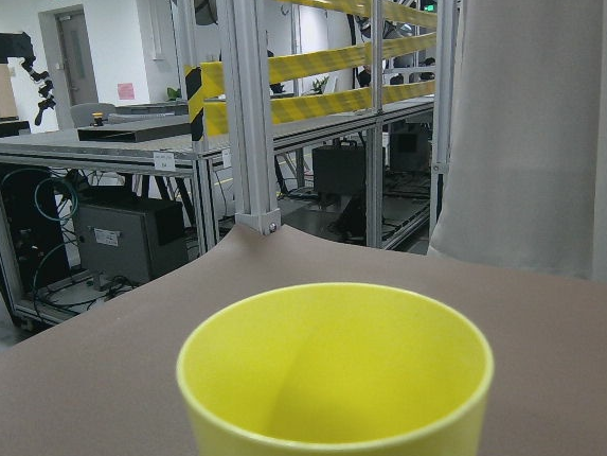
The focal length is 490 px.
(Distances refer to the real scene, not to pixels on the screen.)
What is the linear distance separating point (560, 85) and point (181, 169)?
36.91 inches

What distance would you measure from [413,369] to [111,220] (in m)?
1.992

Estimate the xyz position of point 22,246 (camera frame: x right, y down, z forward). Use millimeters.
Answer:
(-1198, 79, 2088)

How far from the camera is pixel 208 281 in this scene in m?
0.393

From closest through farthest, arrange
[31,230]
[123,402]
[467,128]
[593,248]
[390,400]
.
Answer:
1. [390,400]
2. [123,402]
3. [593,248]
4. [467,128]
5. [31,230]

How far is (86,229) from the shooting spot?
2.076m

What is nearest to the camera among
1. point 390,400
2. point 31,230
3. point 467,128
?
point 390,400

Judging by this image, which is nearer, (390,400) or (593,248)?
(390,400)

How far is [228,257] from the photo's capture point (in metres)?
0.432

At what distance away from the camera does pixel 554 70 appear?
872 mm

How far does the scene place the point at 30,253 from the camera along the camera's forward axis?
6.951ft

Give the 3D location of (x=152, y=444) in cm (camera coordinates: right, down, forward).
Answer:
(-7.0, 10.0, 22.3)

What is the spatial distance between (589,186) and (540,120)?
145 mm

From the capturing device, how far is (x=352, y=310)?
16.2cm

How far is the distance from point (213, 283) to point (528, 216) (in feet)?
2.453

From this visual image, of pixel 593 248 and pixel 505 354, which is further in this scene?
pixel 593 248

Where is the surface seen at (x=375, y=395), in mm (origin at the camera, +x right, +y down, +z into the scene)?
(24, 56, 163)

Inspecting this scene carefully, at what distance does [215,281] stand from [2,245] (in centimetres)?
200.1

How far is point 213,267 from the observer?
0.418 metres

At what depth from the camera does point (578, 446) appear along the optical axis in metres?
0.208

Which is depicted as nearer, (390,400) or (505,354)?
(390,400)

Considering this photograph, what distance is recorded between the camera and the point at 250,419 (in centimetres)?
15.5

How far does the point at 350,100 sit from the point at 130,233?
42.02 inches
